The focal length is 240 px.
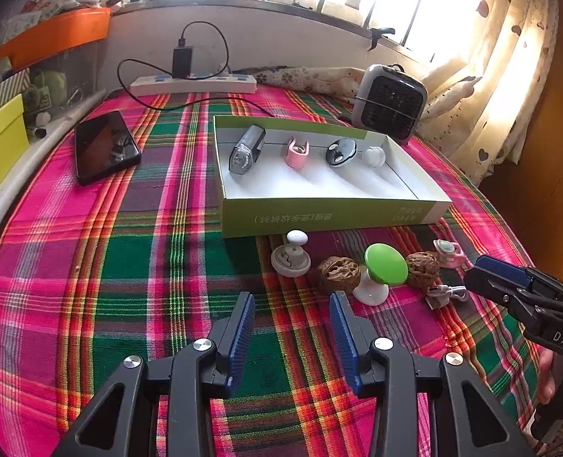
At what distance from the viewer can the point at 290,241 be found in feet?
0.471

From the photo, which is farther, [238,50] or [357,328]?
[238,50]

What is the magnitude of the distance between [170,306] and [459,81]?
30.85 inches

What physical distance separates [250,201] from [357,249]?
0.318ft

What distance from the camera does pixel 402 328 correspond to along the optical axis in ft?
0.478

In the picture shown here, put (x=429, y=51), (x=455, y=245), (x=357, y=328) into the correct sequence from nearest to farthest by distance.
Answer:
(x=357, y=328), (x=455, y=245), (x=429, y=51)

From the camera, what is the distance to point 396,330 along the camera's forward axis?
0.474ft

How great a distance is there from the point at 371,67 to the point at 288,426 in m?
0.454

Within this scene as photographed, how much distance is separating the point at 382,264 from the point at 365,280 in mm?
19

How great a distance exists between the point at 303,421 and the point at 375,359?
0.214 feet

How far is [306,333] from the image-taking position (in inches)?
5.27

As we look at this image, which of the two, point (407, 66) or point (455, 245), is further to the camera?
point (407, 66)

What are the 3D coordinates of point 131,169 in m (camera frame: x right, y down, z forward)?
(-0.151, -0.060, 0.205)

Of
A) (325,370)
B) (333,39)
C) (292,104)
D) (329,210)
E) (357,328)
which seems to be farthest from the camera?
(333,39)

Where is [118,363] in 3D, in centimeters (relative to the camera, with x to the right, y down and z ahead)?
(-9.1, 7.3, 9.5)

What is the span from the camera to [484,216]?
0.308 metres

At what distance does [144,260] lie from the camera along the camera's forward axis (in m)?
0.144

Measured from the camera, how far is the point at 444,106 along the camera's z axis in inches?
19.28

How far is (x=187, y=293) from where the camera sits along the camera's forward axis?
13.6 centimetres

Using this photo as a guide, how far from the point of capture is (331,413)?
10.1cm

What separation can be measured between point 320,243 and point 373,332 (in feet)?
0.348

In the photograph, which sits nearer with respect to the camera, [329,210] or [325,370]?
[325,370]

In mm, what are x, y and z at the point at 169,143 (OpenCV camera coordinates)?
(-129, -98, 246)
